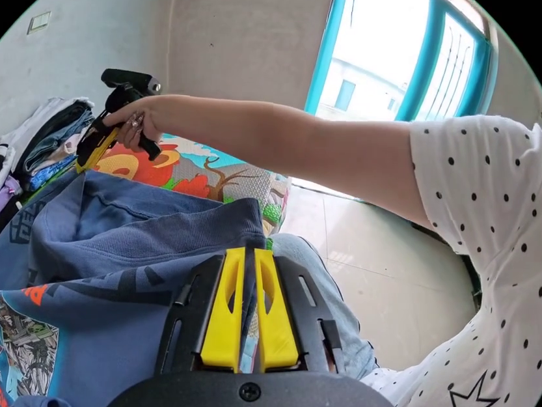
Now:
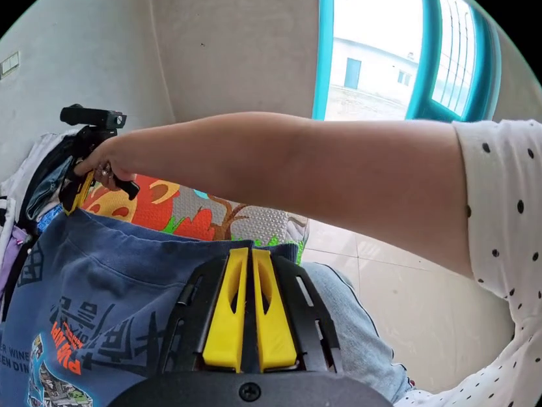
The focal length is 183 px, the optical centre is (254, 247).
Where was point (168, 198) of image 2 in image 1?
[169, 165]
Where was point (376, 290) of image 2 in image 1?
[343, 290]
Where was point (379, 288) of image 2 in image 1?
[346, 288]
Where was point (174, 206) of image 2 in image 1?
[173, 171]
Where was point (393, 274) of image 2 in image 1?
[361, 278]
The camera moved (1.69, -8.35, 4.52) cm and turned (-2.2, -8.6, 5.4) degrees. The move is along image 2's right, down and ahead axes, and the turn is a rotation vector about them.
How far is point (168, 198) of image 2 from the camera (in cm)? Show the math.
In image 1: (169, 165)
Lens distortion: too large to triangulate
Estimated depth ≈ 32.2 cm
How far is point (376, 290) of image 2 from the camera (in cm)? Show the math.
In image 1: (343, 290)
Lens distortion: too large to triangulate
Estimated depth ≈ 94.0 cm
